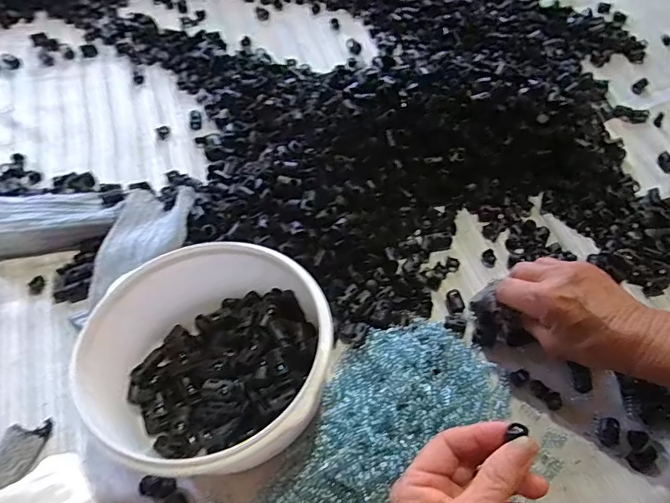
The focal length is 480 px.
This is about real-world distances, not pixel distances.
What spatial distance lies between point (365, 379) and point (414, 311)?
0.08 metres

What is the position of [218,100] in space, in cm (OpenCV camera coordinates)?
(-12.2, -16.3, 58.1)

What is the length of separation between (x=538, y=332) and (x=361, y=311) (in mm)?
143

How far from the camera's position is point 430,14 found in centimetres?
61.8

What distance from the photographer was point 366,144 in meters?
0.47

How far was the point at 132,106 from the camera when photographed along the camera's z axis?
1.978 ft

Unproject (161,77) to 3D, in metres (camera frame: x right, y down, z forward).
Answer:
(-0.195, -0.199, 0.629)

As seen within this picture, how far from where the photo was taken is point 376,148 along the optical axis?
0.47 m

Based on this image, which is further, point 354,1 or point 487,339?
point 354,1

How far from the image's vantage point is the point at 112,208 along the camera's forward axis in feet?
1.57

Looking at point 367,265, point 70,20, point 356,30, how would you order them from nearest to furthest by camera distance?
point 367,265 → point 356,30 → point 70,20

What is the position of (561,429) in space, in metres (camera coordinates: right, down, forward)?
(0.173, 0.135, 0.329)

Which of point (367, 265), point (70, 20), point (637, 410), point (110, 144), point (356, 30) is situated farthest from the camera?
point (70, 20)

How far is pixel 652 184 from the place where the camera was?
437 millimetres

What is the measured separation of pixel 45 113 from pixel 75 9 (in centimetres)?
19.1

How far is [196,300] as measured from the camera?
448 millimetres

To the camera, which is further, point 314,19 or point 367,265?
point 314,19

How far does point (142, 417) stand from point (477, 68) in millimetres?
444

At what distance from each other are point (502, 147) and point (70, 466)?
1.462ft

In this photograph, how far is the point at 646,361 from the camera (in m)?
0.28

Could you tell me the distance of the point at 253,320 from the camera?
37.4cm

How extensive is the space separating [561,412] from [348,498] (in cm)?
17.2

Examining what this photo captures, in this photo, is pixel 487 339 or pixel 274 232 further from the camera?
pixel 274 232
